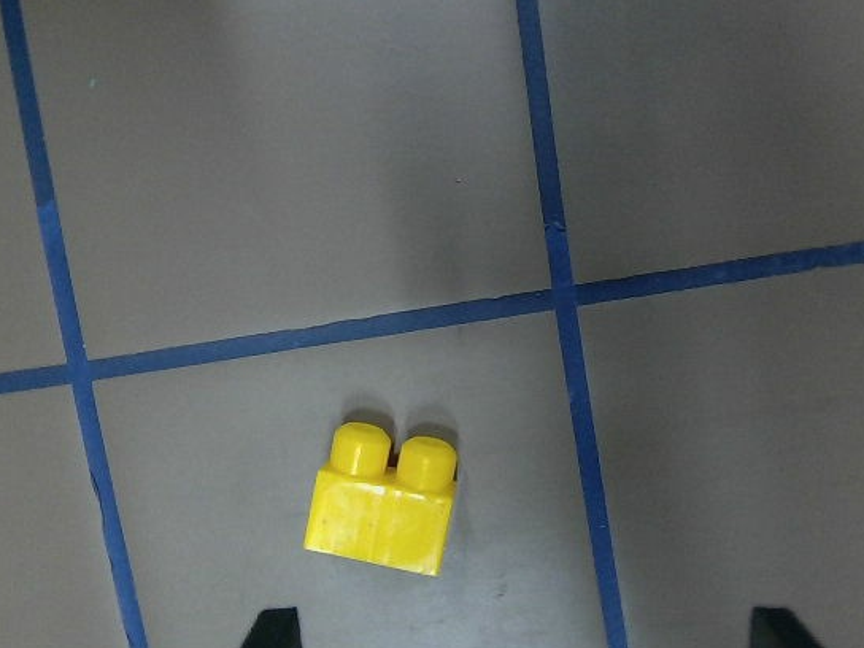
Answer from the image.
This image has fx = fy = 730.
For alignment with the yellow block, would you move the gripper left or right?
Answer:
Left.
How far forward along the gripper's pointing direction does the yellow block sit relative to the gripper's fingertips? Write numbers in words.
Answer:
Seventeen centimetres.
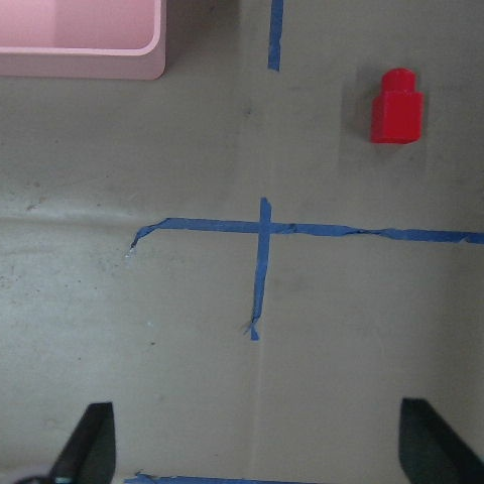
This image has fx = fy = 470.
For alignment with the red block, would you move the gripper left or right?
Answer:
Right.
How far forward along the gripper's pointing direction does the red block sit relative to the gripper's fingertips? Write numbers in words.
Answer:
Twenty-three centimetres.
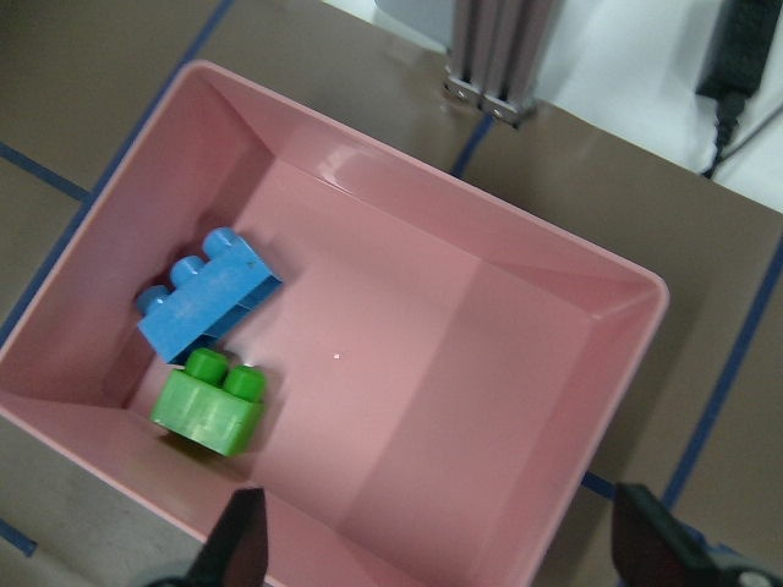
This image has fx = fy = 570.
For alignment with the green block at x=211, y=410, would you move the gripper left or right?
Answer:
Left.
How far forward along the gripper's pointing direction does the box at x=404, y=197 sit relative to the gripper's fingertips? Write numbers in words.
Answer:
Twenty-four centimetres.
